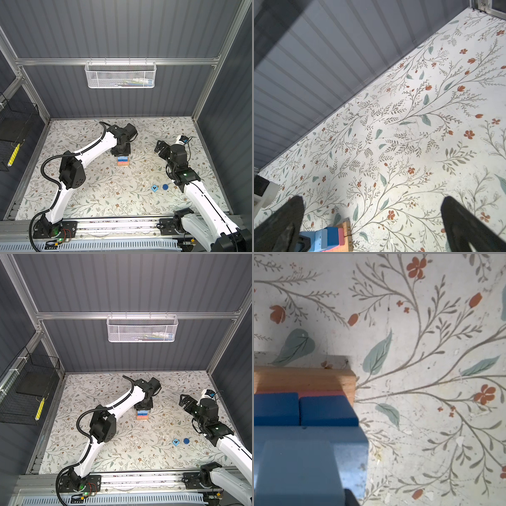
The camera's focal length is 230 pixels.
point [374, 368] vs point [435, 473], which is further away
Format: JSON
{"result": "point [435, 473]"}
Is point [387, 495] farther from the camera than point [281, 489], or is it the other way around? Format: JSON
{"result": "point [387, 495]"}
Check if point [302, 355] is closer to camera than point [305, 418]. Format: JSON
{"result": false}
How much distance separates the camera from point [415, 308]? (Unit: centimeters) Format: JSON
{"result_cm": 17.9}
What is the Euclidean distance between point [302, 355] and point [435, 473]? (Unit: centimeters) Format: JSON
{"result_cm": 14.7}
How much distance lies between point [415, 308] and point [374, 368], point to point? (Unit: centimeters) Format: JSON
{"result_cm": 4.7}
